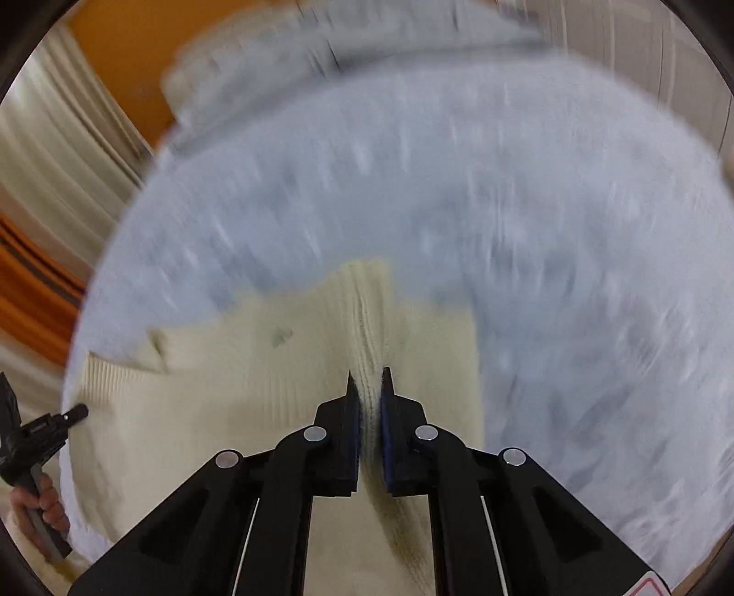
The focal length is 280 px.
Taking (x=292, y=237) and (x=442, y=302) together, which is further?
(x=292, y=237)

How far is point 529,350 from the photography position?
0.541 feet

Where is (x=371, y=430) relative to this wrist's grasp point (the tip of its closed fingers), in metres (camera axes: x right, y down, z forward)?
(0.000, 0.015, -0.018)

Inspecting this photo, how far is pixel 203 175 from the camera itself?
1.667ft

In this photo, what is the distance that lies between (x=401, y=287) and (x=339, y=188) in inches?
6.43

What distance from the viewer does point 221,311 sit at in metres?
0.267

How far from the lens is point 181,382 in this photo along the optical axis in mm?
210

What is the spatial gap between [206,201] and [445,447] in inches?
20.48

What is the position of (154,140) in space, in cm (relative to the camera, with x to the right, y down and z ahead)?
(-140.4, -110.3, 121.0)

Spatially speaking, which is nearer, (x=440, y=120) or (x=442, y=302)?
(x=442, y=302)

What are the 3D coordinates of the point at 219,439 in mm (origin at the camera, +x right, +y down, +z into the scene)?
(-112, 99, 175)

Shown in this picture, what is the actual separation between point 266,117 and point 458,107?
1.691 feet

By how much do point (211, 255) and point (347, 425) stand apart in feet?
1.080

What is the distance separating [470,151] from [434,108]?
0.528ft

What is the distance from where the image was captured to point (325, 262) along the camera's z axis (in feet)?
0.834

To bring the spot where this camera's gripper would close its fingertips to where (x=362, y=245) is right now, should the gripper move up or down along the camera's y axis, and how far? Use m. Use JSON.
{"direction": "up", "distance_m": 0.092}

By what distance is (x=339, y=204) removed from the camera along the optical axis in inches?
11.50

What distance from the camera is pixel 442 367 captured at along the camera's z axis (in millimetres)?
165

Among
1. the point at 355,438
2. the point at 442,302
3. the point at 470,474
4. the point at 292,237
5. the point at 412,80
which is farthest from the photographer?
the point at 412,80

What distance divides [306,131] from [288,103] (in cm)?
31.5

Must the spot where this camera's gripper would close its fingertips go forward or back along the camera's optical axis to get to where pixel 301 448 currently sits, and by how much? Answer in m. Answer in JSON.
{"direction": "back", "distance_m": 0.059}

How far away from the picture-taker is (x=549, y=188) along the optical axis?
225 millimetres

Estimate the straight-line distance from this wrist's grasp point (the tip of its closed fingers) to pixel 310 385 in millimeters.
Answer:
66

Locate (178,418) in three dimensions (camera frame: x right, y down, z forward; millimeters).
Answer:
(-165, 96, 192)

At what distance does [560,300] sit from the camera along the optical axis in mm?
173

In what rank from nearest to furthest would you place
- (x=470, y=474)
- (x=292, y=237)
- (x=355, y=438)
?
1. (x=470, y=474)
2. (x=355, y=438)
3. (x=292, y=237)

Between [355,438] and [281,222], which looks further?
[281,222]
